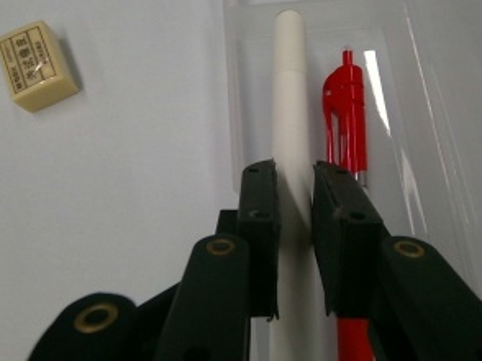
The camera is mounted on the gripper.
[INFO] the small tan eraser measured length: 1.3 inches.
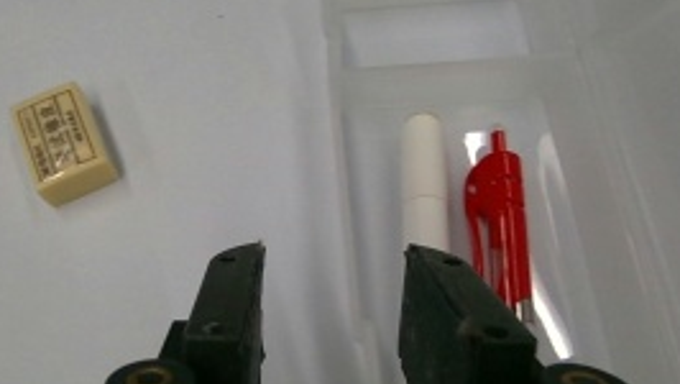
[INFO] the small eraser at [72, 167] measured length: 1.4 inches.
